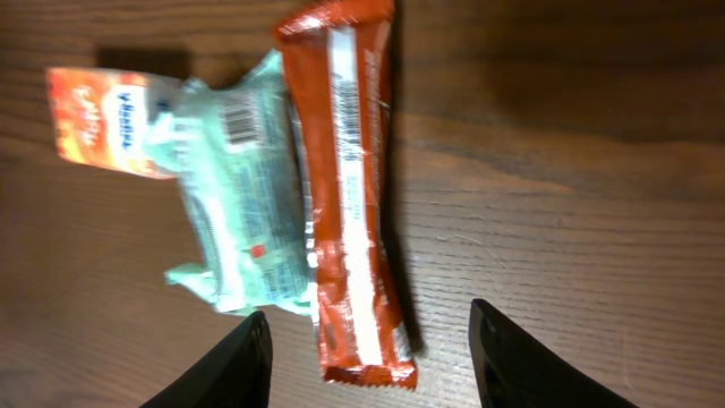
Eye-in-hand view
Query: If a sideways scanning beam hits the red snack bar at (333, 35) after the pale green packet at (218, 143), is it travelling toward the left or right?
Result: Right.
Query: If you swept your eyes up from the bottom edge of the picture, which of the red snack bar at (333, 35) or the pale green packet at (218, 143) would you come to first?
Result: The pale green packet.
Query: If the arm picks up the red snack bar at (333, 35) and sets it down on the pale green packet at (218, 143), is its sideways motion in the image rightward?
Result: No.
